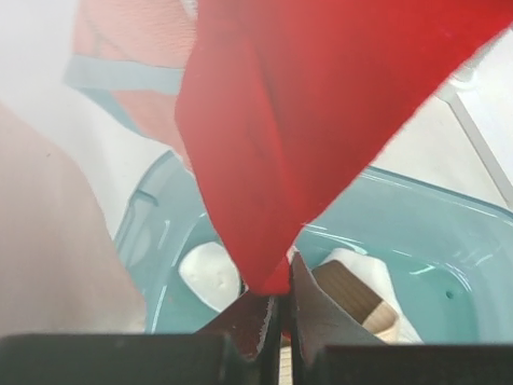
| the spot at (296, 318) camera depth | 9 cm |
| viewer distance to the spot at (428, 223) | 38 cm |
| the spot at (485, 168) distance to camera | 49 cm |
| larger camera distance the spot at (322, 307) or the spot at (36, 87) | the spot at (36, 87) |
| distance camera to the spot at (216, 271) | 37 cm |
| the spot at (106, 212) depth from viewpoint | 38 cm |
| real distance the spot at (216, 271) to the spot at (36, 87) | 25 cm |
